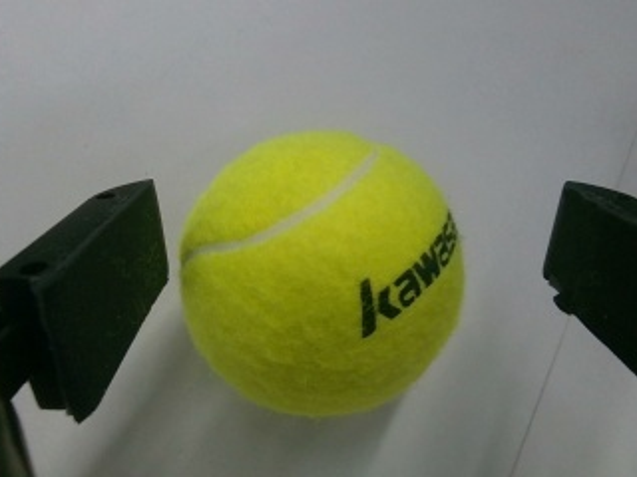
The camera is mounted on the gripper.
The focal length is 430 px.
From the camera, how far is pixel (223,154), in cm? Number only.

15

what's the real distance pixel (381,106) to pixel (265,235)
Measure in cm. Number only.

12

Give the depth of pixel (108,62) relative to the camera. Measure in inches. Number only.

6

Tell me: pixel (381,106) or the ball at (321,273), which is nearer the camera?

ball at (321,273)

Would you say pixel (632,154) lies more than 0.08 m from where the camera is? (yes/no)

yes

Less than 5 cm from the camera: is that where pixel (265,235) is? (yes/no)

no

